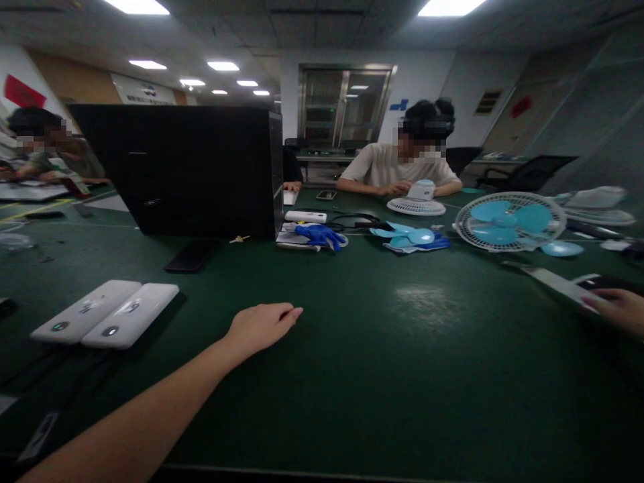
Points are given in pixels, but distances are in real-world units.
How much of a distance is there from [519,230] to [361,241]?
43.7 cm

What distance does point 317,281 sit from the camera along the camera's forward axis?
48.5cm

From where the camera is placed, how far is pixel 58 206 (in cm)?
72.5

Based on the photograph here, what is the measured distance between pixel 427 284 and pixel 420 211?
500 mm

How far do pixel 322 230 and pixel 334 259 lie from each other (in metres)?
0.114

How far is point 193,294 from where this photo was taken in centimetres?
40.8

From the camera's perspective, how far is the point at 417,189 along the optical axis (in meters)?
0.904

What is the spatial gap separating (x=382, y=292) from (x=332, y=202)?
656 mm

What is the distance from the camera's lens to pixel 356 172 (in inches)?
48.09

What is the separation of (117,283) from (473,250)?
0.884m

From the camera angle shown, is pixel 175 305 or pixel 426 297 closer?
pixel 175 305

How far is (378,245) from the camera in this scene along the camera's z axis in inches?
25.18

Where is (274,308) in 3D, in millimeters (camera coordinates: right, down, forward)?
(-77, 142, 338)

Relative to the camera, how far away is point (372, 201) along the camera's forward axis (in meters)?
1.051

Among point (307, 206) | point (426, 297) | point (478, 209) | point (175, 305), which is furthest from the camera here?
point (307, 206)

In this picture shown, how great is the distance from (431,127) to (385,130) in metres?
5.105

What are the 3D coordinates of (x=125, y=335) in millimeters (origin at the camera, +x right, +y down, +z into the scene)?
(-290, 186, 288)

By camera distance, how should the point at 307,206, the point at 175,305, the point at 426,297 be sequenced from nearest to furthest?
the point at 175,305 → the point at 426,297 → the point at 307,206

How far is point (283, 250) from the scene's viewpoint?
22.81 inches

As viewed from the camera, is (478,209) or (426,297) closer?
(426,297)

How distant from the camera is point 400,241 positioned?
0.655 m

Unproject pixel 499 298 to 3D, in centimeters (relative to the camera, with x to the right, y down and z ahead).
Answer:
(35.3, 15.3, 47.6)

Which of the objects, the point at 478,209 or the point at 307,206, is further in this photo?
the point at 307,206
